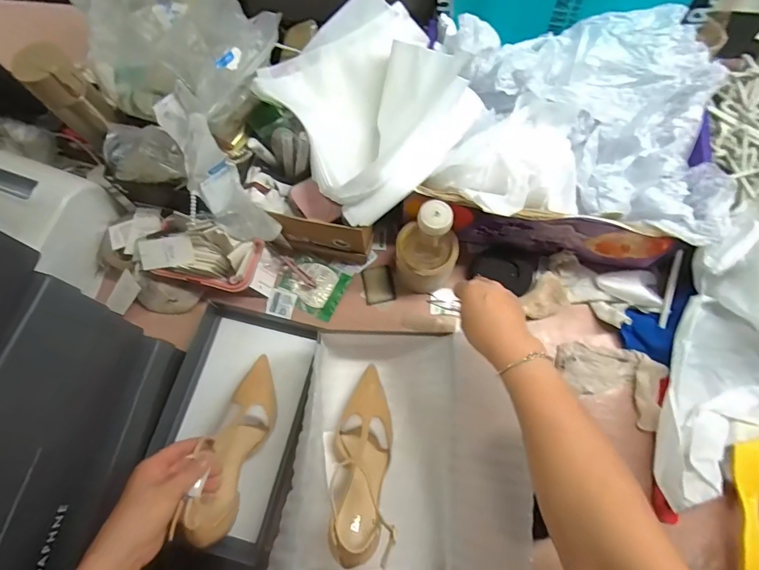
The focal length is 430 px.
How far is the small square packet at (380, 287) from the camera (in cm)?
67.4
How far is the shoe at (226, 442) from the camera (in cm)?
54.0
